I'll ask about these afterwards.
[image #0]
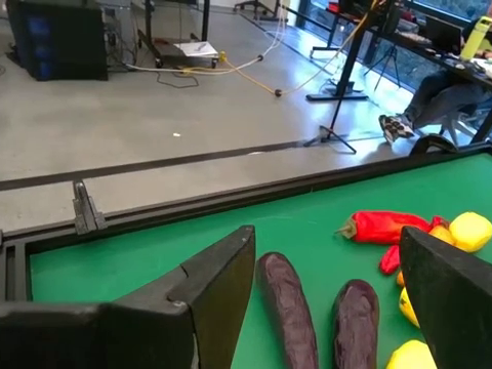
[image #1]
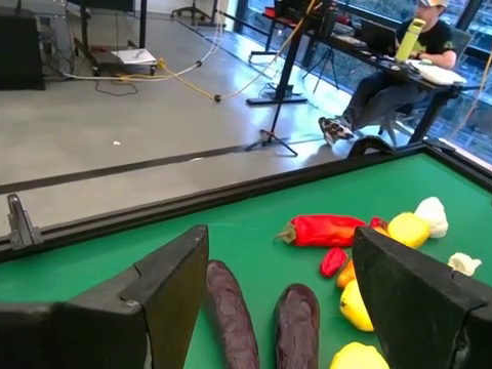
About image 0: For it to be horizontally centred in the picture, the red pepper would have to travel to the left.
